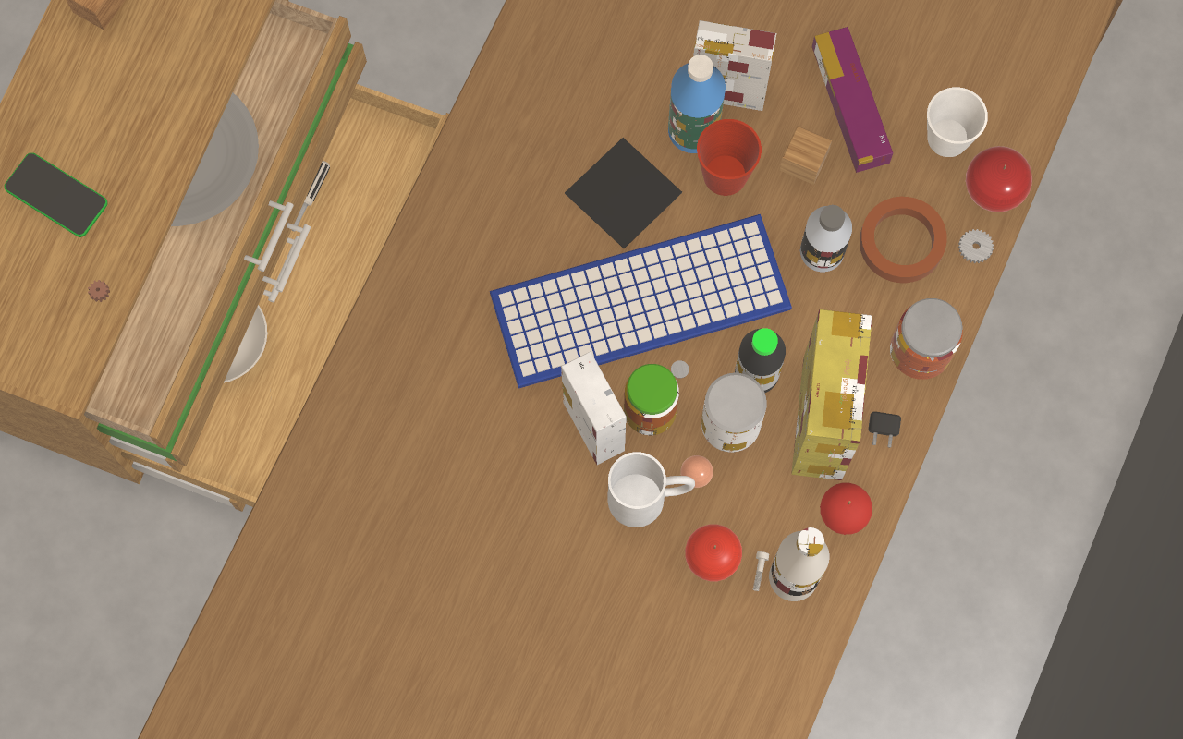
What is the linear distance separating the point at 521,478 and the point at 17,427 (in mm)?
1182

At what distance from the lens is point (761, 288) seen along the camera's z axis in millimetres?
2770

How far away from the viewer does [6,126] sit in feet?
10.990

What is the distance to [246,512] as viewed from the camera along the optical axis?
363.4 centimetres

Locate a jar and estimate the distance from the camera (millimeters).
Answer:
(651, 399), 2633 millimeters

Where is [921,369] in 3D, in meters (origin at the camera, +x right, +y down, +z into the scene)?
(0.406, 0.001, 2.708)

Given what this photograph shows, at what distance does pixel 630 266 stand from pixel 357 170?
102.8 centimetres

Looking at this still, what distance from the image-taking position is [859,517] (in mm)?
2655

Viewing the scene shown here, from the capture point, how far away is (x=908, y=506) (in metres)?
3.632

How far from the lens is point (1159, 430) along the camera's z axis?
340.7 cm

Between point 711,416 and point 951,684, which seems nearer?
point 711,416

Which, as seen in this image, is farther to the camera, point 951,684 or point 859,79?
point 951,684

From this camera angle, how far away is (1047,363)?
3696mm

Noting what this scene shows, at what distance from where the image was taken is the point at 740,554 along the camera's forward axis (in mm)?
2651

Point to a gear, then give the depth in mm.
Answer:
[976, 239], 2796 mm

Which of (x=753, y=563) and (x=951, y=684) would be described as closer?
(x=753, y=563)

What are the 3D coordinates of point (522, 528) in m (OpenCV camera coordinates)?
(-0.085, 0.196, 2.706)

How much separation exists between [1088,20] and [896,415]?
0.602 meters

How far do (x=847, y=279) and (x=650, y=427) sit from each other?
1.076 ft
